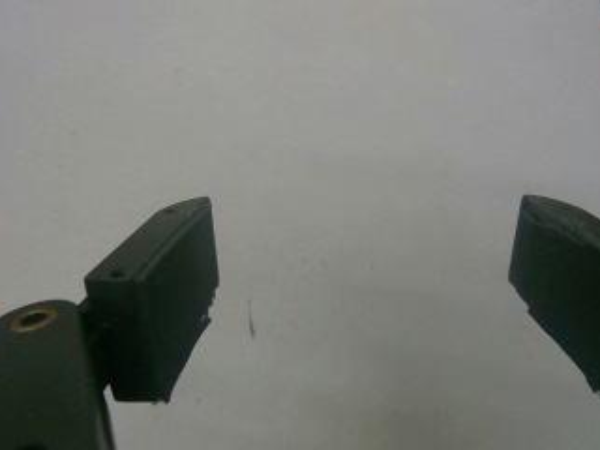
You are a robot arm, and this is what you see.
Operator: Work out how far the spot at pixel [426, 77] is from the camera's viewpoint. (in inches)
Robot: 8.9 in
Operator: In three-dimensional space, how far apart are the spot at pixel [147, 45] and the spot at pixel [426, 77]? (in inches)
Robot: 6.9 in
Operator: Of the two, the spot at pixel [147, 45] and the spot at pixel [248, 105], which one is farther back?
Robot: The spot at pixel [147, 45]
Operator: Estimate the distance from the camera to the spot at pixel [540, 126]. (in inches)
Robot: 7.8 in
Operator: How far is the spot at pixel [105, 179] from where the picture was taken? (in inches)
Robot: 8.3 in
